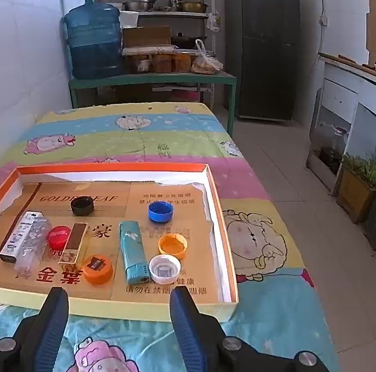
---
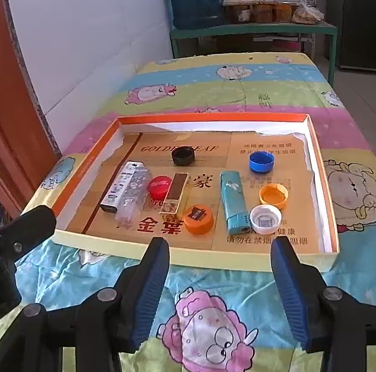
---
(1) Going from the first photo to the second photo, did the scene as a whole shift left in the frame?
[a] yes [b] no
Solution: b
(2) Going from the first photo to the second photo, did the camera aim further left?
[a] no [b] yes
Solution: b
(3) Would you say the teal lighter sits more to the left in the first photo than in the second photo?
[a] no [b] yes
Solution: b
